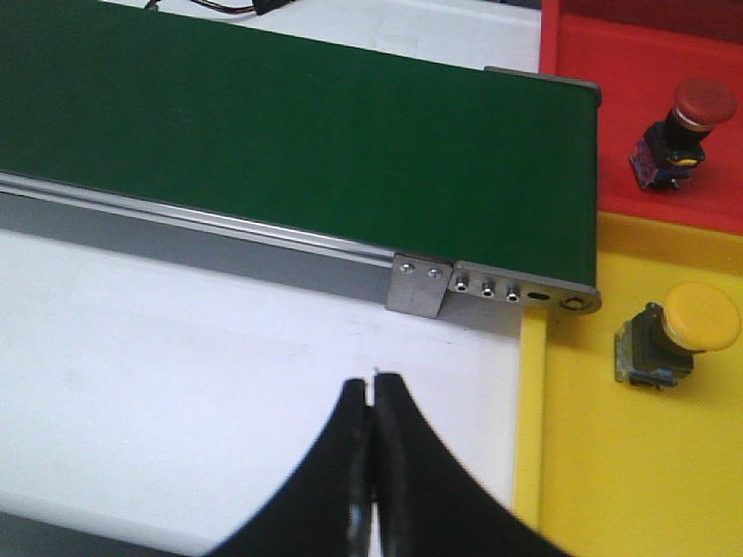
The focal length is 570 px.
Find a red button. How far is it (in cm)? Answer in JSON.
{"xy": [705, 101], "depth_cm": 36.7}
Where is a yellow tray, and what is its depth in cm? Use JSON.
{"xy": [633, 472], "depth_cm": 32.6}
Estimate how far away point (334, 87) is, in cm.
37.0
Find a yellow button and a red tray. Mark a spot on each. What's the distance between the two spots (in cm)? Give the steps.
Yellow button: at (700, 316), depth: about 29.4 cm
Red tray: at (635, 46), depth: about 50.7 cm
Gap across the image: about 22.8 cm
Depth gap = 50.7 - 29.4 = 21.3 cm
Total distance = sqrt(gap across the image^2 + depth gap^2) = sqrt(22.8^2 + 21.3^2) = 31.2 cm
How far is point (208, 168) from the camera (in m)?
0.33
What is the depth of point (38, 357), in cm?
34.6
